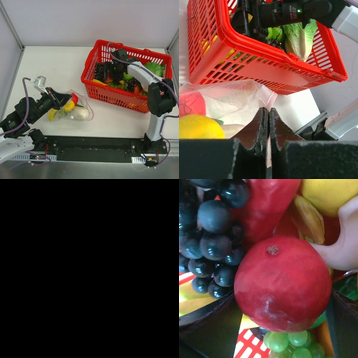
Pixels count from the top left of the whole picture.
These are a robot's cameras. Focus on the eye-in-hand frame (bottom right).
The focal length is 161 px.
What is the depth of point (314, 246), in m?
0.14
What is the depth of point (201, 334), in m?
0.07
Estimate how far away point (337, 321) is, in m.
0.11
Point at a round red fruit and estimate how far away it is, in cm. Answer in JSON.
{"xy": [282, 283], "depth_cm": 9.7}
